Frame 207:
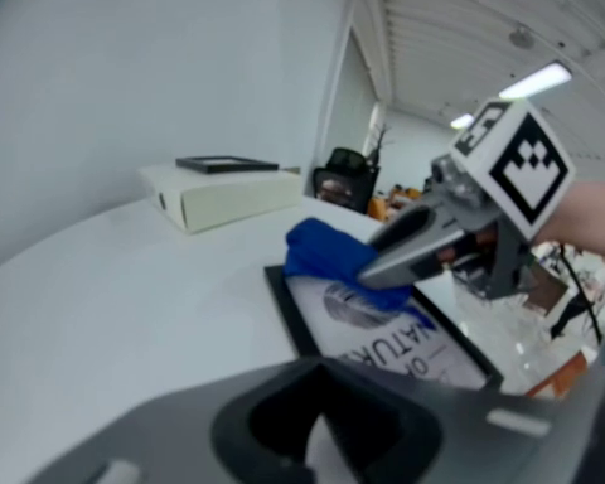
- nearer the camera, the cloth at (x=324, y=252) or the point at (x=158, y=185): cloth at (x=324, y=252)
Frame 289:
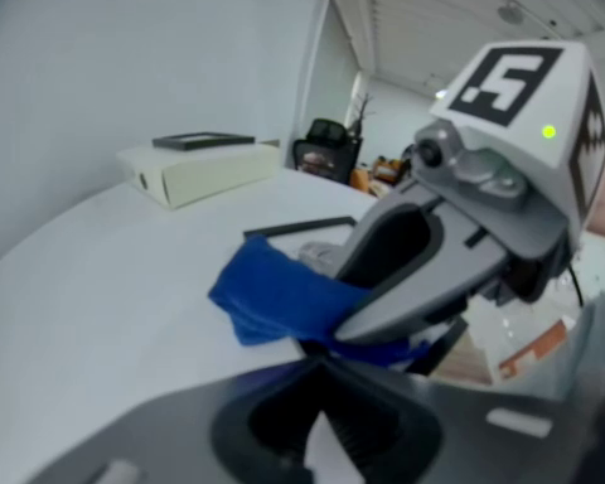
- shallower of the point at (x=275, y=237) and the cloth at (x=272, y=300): cloth at (x=272, y=300)
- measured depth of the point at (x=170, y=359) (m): 0.099
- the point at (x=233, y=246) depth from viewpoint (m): 0.200
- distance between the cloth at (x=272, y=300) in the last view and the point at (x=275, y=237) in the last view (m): 0.117
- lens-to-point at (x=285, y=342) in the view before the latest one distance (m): 0.128
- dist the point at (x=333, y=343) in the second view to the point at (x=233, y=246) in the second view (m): 0.145
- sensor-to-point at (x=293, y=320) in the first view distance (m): 0.133
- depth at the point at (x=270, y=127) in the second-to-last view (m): 0.829
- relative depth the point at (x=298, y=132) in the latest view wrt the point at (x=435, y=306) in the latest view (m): 1.315
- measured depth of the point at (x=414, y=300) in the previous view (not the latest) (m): 0.177
